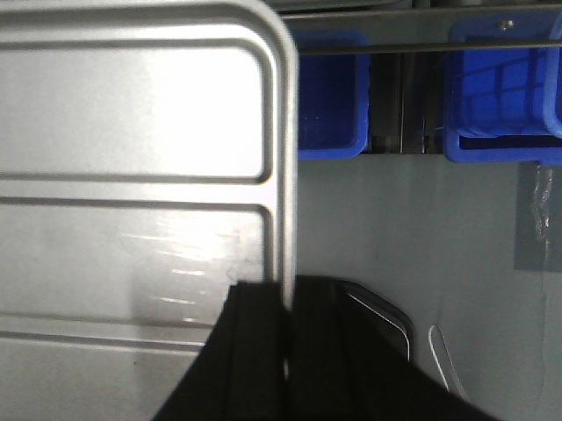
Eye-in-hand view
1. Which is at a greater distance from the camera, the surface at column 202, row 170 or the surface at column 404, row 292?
The surface at column 404, row 292.
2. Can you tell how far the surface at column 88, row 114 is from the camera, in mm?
~131 mm.
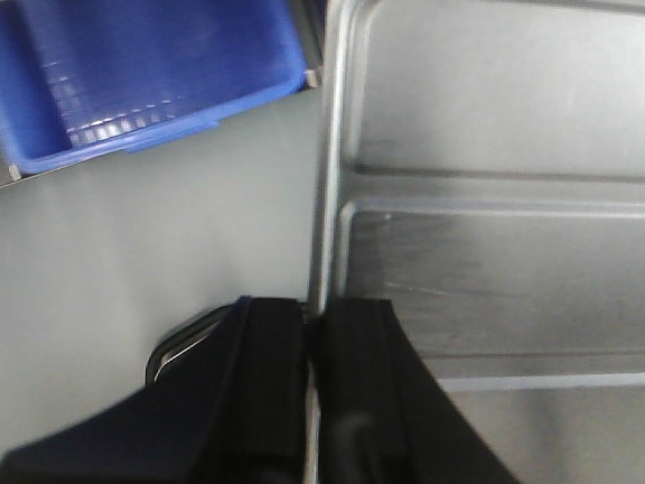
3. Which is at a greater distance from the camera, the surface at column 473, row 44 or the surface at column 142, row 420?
The surface at column 473, row 44.
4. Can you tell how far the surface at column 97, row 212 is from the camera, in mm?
~908 mm.
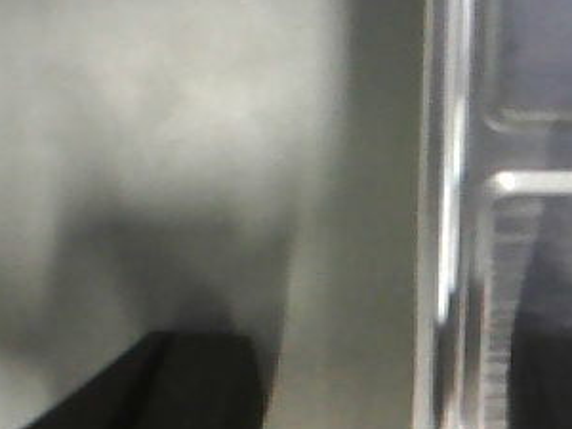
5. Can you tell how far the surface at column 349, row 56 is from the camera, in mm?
~113 mm.
